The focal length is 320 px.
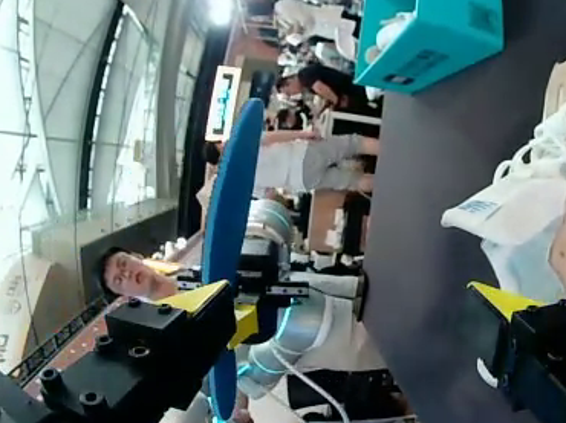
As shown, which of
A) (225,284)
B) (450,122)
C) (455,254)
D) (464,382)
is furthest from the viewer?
(450,122)

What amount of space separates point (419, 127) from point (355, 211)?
1.969 metres

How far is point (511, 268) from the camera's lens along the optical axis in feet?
0.673

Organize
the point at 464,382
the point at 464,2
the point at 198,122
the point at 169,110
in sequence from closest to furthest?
the point at 464,2 < the point at 464,382 < the point at 169,110 < the point at 198,122

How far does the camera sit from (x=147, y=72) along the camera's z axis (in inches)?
223.41

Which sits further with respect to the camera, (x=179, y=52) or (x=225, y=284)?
(x=179, y=52)

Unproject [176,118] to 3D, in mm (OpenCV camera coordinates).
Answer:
(-2351, -1905, 6477)

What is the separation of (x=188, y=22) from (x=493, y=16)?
6681mm

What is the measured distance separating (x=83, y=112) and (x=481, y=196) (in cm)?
605.0

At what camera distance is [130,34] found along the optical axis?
5.037 metres

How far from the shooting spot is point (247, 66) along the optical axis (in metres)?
5.919

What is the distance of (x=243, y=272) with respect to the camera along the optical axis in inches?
12.79

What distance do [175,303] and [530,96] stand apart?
40.0 cm

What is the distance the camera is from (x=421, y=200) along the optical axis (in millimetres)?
589

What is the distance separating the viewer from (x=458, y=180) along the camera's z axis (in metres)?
0.451

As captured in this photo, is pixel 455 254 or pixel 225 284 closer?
pixel 225 284

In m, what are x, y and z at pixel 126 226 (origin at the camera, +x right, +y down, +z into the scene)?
(-3.111, 0.376, 5.829)

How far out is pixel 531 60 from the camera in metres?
0.266

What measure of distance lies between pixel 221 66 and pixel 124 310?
6817 millimetres

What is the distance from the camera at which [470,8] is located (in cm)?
31.0

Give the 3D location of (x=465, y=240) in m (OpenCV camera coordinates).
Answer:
(0.264, 0.049, 0.417)

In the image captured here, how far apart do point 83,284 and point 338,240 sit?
14.734ft

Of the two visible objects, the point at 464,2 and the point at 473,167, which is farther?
the point at 473,167
